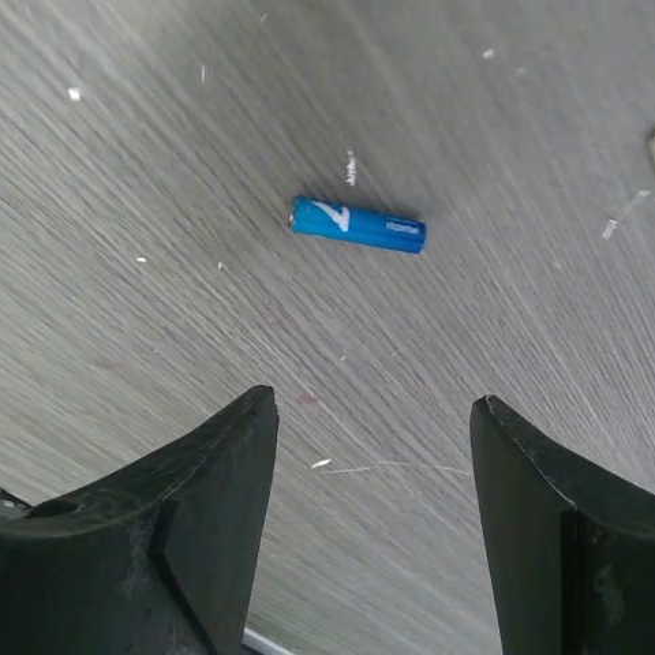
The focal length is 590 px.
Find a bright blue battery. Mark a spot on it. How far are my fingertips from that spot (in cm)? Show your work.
Where the fingertips would meet: pixel (371, 396), depth ≈ 14.9 cm
Bright blue battery: pixel (322, 219), depth ≈ 18.0 cm
Forward = object depth − fingertip depth = 18.0 − 14.9 = 3.1 cm
Right of the fingertips ≈ -1.6 cm
Down from the fingertips ≈ -5.0 cm
Total distance = √(forward² + right² + down²) = √(3.1² + (-1.6)² + (-5.0)²) = 6.1 cm
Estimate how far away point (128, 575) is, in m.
0.061
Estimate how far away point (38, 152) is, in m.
0.159
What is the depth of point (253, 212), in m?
0.180
